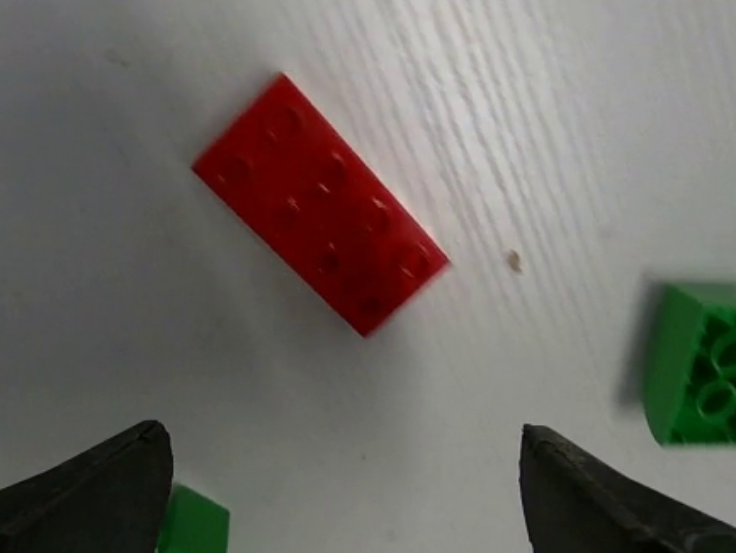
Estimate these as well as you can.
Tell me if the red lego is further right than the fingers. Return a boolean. false
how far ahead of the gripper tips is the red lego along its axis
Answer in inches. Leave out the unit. 2.2
